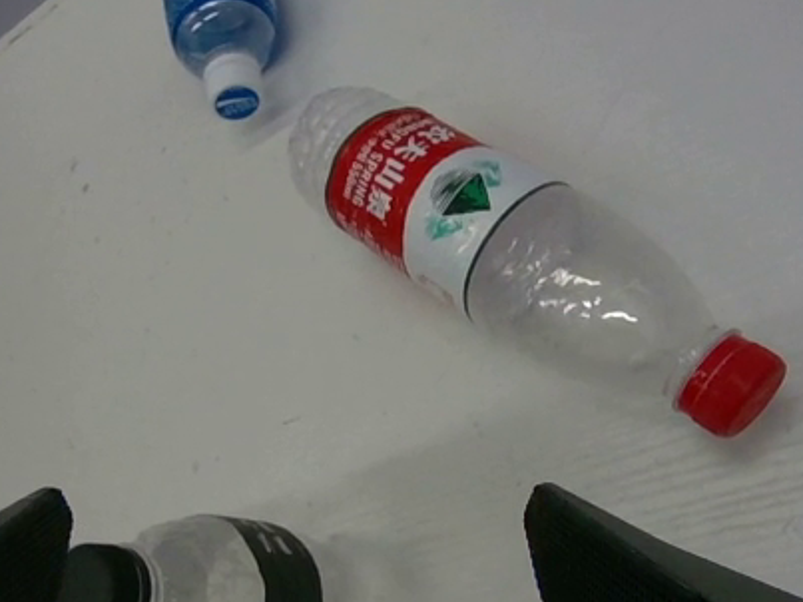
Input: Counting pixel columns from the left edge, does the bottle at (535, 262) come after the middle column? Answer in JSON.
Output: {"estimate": "yes"}
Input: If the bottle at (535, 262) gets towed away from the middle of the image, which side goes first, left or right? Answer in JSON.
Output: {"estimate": "right"}
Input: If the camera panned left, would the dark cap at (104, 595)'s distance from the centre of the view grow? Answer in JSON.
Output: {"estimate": "no"}
